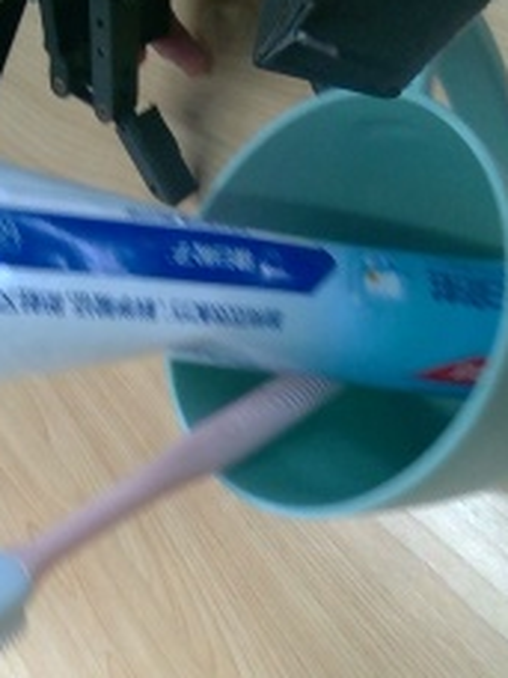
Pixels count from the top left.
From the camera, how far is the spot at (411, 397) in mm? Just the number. 209
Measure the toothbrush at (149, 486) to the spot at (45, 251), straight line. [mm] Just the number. 48
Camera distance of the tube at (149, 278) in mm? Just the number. 120
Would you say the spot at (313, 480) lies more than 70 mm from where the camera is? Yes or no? Yes.
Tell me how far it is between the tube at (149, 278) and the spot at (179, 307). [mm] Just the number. 7
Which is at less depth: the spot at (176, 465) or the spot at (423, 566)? spot at (176, 465)
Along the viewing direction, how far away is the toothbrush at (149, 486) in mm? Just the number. 127
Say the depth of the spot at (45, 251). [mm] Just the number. 116
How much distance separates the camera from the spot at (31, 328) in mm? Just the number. 118
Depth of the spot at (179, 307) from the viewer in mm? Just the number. 122
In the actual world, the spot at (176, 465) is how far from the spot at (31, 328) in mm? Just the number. 39
